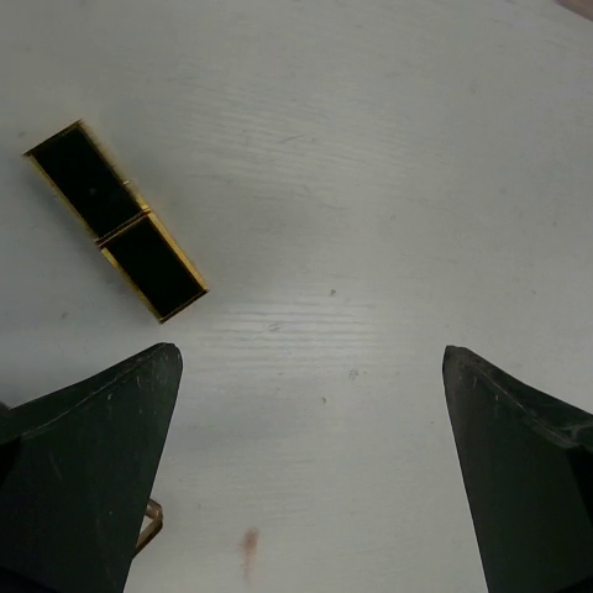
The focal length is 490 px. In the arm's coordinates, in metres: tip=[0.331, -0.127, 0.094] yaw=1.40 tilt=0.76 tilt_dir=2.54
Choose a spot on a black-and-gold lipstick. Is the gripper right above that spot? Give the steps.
Black-and-gold lipstick: at (117, 221)
Going straight down, the gripper lands at: (254, 305)
Gap right in the image ≈ -0.053 m
Gap up in the image ≈ 0.038 m
Image right, in the arm's axes = (cos(yaw), sin(yaw)) = (cos(1.40), sin(1.40)) = (0.170, 0.985)
Image up, in the arm's axes = (-sin(yaw), cos(yaw)) = (-0.985, 0.170)
Move = gap right × image right + gap up × image up = -0.053 × (0.170, 0.985) + 0.038 × (-0.985, 0.170) = (-0.046, -0.046) m
Goal = tip + move = (0.331, -0.127) + (-0.046, -0.046) = (0.285, -0.173) m
Distance to move = √((-0.046)² + (-0.046)²) = 0.065 m
Lined up (within 0.02 m)? 0.065 ≥ 0.02, so no
